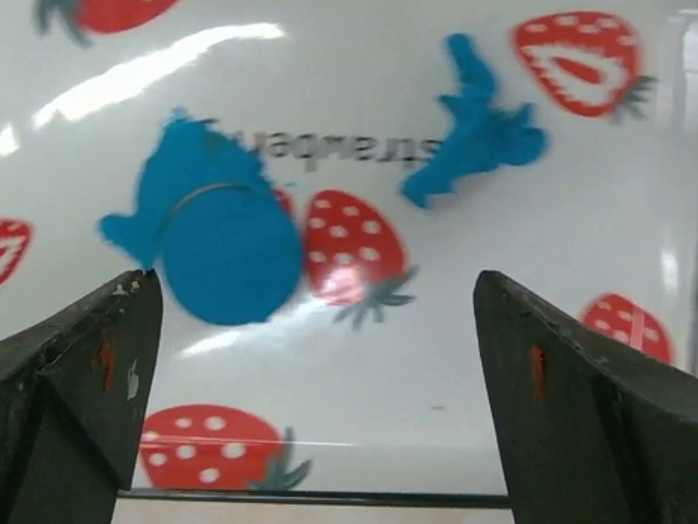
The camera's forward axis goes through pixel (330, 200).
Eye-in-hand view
<question>What are the coordinates, in millimeters, of the smooth round blue dumpling wrapper in a camera-centered frame with axes x forward, y left, z up?</question>
<answer>[292, 45, -16]</answer>
